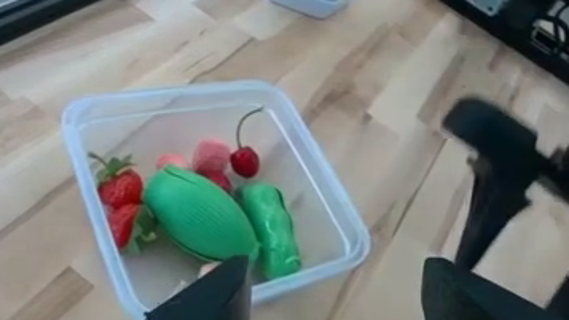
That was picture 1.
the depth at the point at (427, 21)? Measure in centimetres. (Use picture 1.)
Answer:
about 72.3 cm
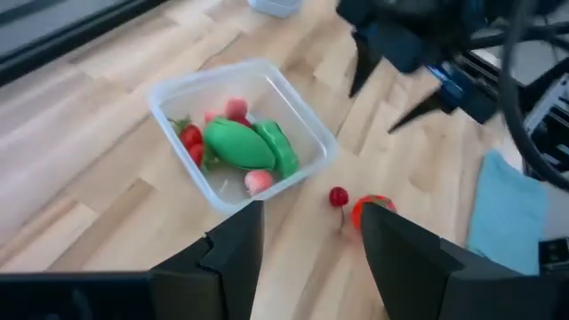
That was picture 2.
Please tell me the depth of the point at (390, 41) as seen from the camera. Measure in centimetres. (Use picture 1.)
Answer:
about 65.5 cm
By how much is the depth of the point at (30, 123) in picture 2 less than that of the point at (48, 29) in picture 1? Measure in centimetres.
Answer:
15.9 cm
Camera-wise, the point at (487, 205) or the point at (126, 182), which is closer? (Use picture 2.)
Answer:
the point at (126, 182)
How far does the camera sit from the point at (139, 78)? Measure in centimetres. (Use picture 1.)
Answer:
about 47.6 cm
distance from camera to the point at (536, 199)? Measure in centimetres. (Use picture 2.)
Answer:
about 51.9 cm
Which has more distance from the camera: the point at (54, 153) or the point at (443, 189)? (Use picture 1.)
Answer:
the point at (443, 189)
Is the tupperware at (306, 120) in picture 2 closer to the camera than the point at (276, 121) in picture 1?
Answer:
yes
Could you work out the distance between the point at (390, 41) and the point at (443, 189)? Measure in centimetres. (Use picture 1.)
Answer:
about 22.4 cm
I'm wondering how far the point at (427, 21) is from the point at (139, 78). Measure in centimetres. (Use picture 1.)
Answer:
about 42.9 cm
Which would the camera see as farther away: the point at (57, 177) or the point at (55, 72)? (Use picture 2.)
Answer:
the point at (55, 72)
